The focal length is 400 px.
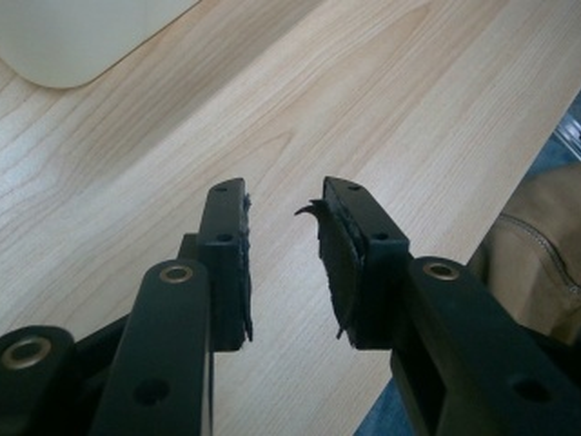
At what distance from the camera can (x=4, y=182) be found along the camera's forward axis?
0.536ft

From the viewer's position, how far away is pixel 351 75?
238mm

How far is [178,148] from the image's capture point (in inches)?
7.63

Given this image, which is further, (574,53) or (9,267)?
(574,53)

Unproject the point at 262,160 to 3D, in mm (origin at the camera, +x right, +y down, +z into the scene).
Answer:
(-15, -30, 208)

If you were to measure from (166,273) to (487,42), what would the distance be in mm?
294

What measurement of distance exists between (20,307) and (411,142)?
8.70 inches

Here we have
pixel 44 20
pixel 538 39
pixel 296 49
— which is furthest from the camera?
pixel 538 39

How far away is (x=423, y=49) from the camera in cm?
26.2

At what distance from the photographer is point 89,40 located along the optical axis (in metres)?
0.156

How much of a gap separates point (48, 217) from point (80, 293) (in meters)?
0.037

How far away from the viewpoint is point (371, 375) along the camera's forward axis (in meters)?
0.203

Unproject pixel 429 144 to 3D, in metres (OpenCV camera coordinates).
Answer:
(0.084, -0.045, 0.247)

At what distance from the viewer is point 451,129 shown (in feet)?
0.837

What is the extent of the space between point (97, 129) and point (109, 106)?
14 mm

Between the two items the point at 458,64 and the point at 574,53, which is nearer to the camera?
the point at 458,64

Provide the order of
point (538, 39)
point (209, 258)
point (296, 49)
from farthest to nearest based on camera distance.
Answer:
1. point (538, 39)
2. point (296, 49)
3. point (209, 258)

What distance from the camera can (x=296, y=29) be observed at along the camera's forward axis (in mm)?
232

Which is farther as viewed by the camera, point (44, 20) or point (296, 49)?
point (296, 49)

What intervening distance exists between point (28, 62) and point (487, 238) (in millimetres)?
288

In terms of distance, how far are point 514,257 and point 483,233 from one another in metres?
0.047

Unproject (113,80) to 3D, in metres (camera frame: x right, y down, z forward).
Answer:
(-0.089, -0.069, 0.189)

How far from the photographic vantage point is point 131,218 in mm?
179
